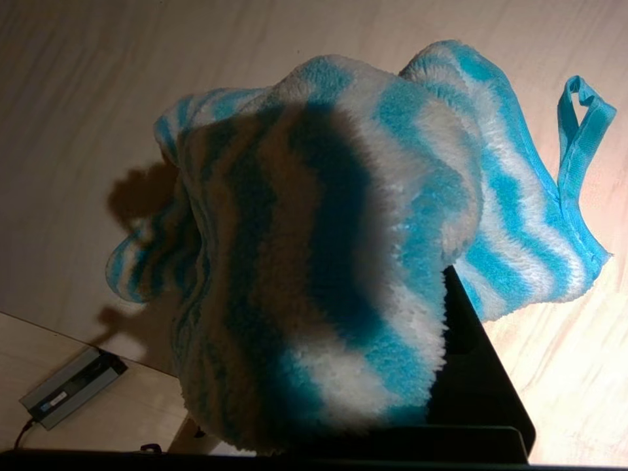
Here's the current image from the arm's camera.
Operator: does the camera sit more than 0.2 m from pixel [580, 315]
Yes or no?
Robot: Yes.
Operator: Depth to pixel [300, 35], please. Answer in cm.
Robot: Looks like 31.7 cm.
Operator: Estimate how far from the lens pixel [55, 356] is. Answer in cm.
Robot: Around 106.4 cm.
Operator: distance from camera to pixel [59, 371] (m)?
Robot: I'd estimate 1.042 m.
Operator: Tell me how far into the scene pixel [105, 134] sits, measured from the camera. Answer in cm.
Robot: Approximately 31.1 cm.
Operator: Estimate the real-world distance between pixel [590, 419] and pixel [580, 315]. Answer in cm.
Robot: Estimated: 9.5 cm.
